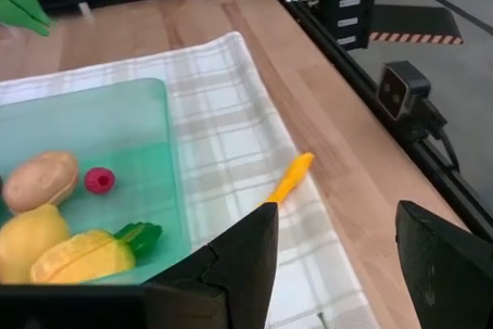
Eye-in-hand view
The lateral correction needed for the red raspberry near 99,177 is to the left.
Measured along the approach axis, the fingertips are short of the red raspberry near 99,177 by 173 mm.
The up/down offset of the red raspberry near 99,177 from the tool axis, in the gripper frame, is 59 mm down.
